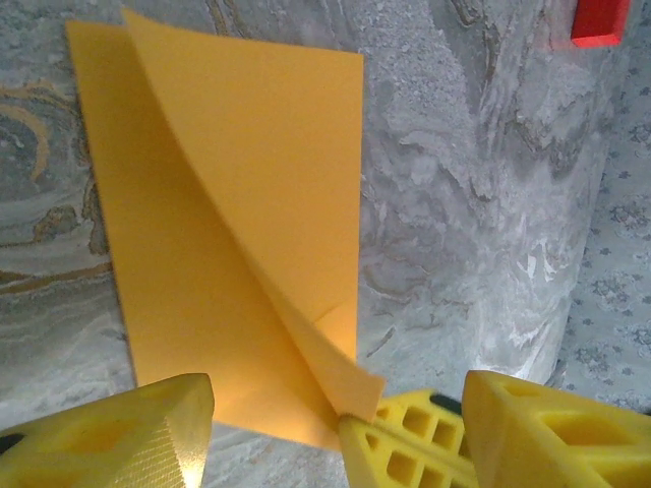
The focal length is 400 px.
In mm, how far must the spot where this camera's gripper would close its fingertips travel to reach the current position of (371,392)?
71

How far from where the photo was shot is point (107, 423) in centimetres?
7.1

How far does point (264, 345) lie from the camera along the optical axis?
5.83 inches

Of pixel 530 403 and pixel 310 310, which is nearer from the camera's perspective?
pixel 530 403

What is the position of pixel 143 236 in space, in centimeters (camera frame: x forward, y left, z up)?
(10.8, 5.1, 0.2)

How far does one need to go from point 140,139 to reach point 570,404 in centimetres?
11.2

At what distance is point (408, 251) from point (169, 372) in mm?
132

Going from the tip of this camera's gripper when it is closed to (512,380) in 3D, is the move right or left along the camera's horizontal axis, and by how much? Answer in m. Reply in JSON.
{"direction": "right", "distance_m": 0.036}

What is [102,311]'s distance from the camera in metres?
0.105

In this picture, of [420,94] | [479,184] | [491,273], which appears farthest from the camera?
[491,273]

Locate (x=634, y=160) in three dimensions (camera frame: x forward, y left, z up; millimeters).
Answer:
(563, -433, 121)

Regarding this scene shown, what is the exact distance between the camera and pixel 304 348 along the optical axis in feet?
0.511

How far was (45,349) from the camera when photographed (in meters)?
0.098

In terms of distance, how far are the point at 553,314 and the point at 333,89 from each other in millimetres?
474

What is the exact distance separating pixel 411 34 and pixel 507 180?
0.506 feet

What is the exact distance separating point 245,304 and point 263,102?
67 mm

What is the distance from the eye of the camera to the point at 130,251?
0.107m

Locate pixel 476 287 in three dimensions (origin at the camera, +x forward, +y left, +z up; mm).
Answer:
(291, -107, -31)

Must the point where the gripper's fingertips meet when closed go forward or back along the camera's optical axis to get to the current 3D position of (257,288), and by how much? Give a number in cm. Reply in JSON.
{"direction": "forward", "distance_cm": 4.7}

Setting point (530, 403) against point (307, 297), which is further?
point (307, 297)

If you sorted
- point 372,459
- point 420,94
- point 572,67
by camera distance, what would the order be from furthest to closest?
point 572,67
point 420,94
point 372,459

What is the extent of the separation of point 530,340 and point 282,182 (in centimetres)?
40.7

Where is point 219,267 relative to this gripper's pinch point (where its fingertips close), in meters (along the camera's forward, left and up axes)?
(0.034, 0.037, 0.028)

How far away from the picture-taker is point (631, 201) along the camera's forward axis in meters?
0.571

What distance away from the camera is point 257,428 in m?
0.156

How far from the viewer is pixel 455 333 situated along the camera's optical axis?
28.2cm

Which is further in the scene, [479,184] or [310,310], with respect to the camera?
[479,184]
